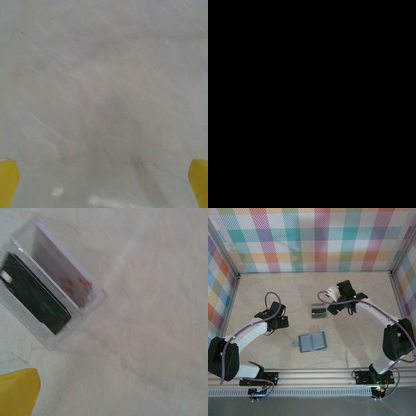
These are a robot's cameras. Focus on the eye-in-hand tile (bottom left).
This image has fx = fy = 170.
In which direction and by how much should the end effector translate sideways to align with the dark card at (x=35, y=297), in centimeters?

Left by 9.0 centimeters.

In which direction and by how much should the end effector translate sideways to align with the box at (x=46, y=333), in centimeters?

Left by 9.5 centimeters.

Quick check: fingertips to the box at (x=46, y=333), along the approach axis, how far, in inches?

4.2 inches.

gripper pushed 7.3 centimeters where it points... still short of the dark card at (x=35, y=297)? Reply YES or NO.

YES.

